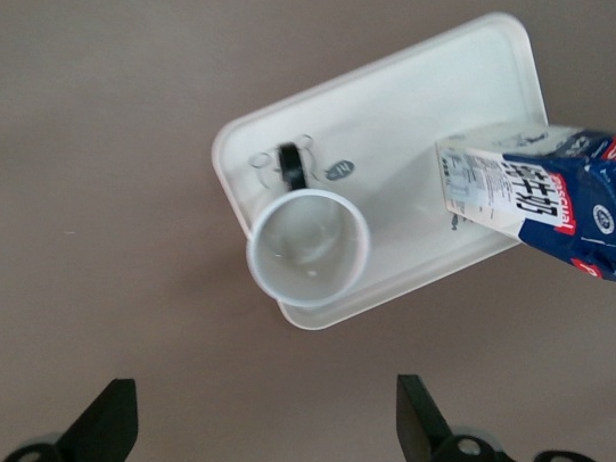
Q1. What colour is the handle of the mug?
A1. The handle is black.

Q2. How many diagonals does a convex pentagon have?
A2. A convex pentagon has five diagonals.

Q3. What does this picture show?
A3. A view from above of a white mug with a dark handle and a blue and white carton on a white rectangular tray, with two dark gripper fingers at the bottom edge.

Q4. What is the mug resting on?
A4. A white tray

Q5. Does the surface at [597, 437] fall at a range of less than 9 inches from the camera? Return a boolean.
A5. False

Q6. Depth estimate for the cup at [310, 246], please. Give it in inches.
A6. 16.9 inches

